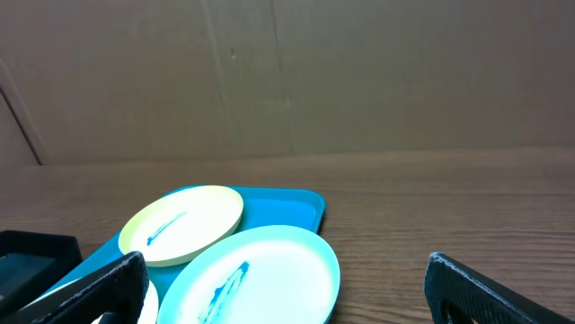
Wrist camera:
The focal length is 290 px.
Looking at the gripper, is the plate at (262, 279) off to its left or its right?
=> left
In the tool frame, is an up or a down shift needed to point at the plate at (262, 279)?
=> Down.
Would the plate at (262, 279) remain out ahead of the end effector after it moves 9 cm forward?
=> Yes.
